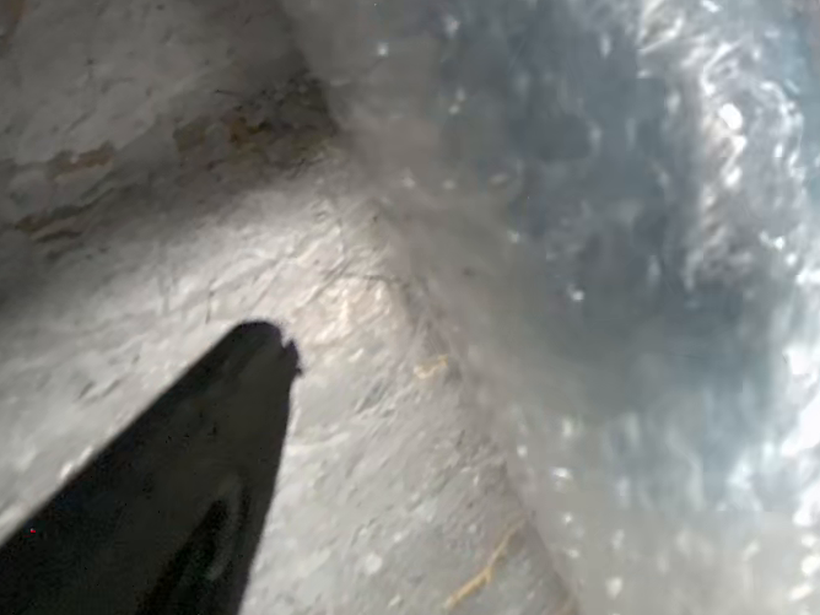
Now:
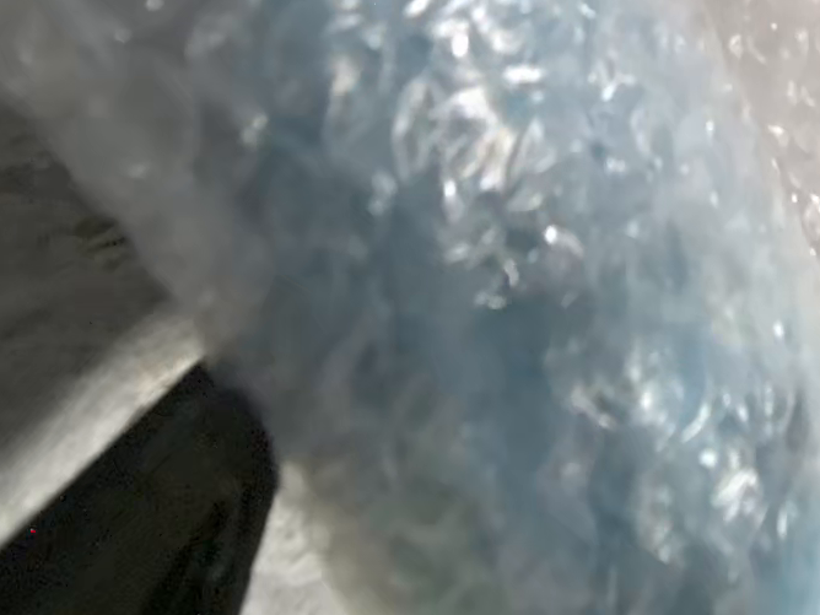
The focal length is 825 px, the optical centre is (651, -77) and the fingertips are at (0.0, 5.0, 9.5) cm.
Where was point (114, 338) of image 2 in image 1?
[62, 323]
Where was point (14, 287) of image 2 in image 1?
out of view
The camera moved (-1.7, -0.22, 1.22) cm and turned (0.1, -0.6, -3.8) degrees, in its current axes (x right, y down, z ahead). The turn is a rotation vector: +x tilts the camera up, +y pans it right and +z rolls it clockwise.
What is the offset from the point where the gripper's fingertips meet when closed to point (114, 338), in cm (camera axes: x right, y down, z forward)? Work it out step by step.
In image 1: (62, 323)
Lens distortion: small
Corrected for the turn = (62, 323) rotated by (-0.1, 0.6, 3.8) degrees = (49, 282)
Parallax in x = 49 − 114 = -65 px
Pixels from centre = 49 − 651 = -602 px
Depth = (focal length × move right − pixels from centre × move ahead) ÷ parallax = (825 × (-1.7) − (-602) × 1.22) ÷ (-65) = (-1402.5 − (-734.44)) ÷ (-65) = -668.06 ÷ (-65) = 10.3 cm
Right of the camera ≈ -6.7 cm
Down from the camera ≈ 4.8 cm
Offset = (right, down, depth) − fingertips = (-6.7, 4.8, 10.3) − (0.0, 5.0, 9.5) = (-6.7, -0.2, 0.8) cm
Between the fingers? no
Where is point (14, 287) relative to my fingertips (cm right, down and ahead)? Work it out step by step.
In image 1: out of view, so can't triangulate
Estimated depth ≈ 10.1 cm
Right of the camera ≈ -7.8 cm
Down from the camera ≈ 4.2 cm
Offset = (right, down, depth) − fingertips = (-7.8, 4.2, 10.1) − (0.0, 5.0, 9.5) = (-7.8, -0.8, 0.6) cm
Between the fingers? no
